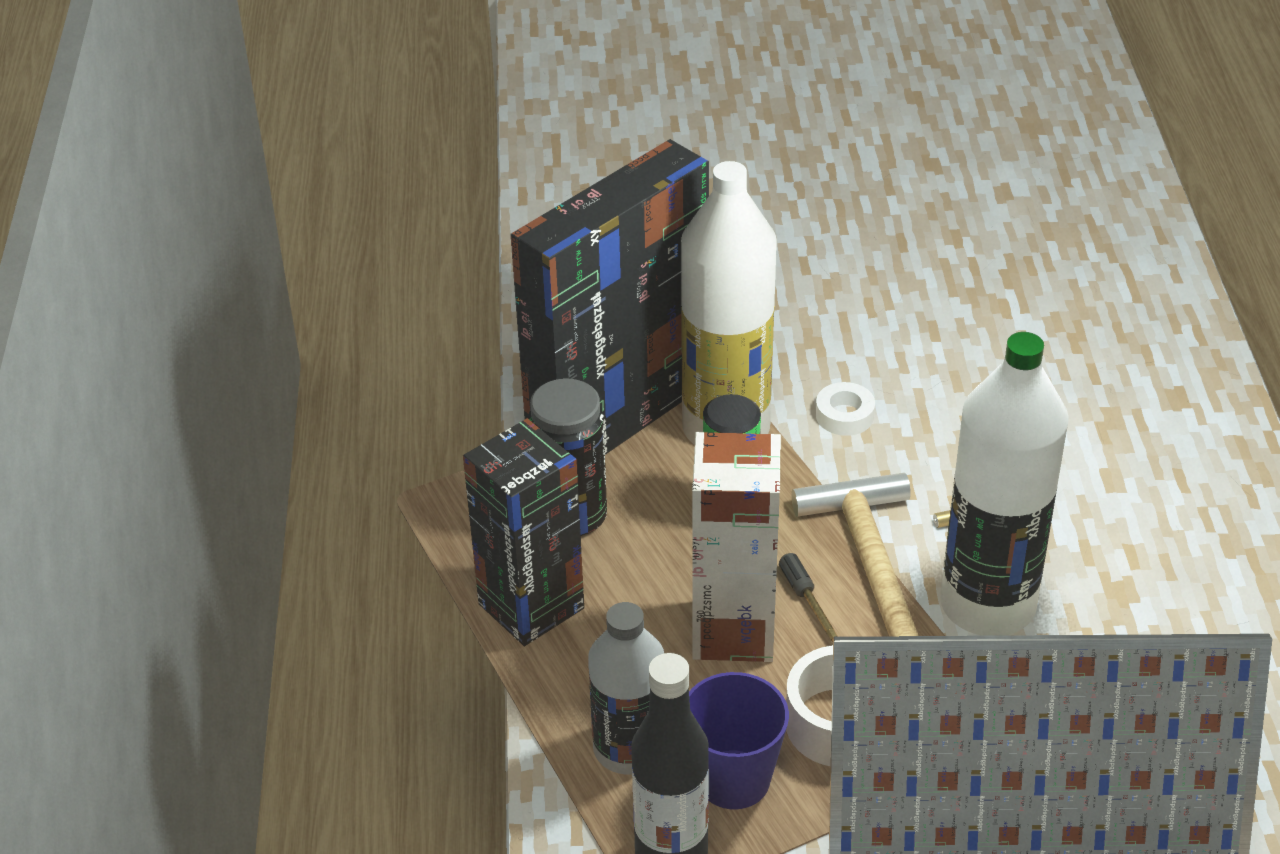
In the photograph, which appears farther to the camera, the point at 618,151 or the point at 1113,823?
the point at 618,151

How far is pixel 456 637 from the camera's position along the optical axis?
2706 millimetres

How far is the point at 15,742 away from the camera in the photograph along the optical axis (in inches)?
57.83

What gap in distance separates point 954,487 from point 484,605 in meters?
0.44

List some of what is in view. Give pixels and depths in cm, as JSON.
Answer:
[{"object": "box", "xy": [734, 545], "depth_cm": 174.7}]

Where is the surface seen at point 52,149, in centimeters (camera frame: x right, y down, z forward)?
(-47.4, -22.4, 167.5)

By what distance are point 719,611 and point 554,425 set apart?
0.740 ft

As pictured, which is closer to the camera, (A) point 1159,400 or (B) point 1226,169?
(A) point 1159,400

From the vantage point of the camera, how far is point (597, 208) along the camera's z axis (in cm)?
187.6

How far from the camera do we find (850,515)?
195.1 cm

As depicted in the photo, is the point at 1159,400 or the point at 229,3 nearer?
the point at 1159,400

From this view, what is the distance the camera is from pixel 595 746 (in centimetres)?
176.3

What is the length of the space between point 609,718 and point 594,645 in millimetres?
64

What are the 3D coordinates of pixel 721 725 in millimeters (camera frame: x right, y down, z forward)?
(69, 252, 1754)

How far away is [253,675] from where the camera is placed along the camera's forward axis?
2519mm

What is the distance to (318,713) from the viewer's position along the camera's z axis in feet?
8.59

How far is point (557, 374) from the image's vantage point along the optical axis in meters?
1.92

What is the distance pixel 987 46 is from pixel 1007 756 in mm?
1193
